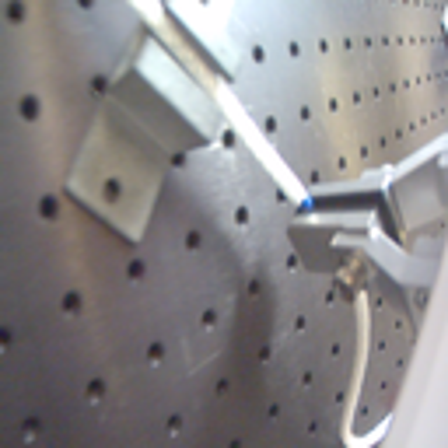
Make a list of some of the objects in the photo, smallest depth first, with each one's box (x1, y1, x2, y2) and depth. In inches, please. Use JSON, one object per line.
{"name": "metal bracket", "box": [164, 0, 242, 80], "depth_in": 4.2}
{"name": "metal bracket", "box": [66, 35, 220, 242], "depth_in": 4.4}

